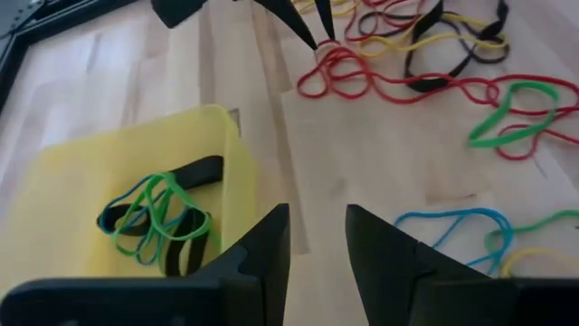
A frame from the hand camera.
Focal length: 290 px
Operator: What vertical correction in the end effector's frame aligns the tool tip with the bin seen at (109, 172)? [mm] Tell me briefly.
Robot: Go 45 millimetres down.
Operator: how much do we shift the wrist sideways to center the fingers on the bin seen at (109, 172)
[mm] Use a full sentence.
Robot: The off-center distance of the bin seen at (109, 172) from the gripper centerline is 183 millimetres to the left.
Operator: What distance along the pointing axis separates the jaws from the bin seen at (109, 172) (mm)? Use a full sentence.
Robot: The along-axis distance from the fingertips to the bin seen at (109, 172) works out to 159 millimetres.
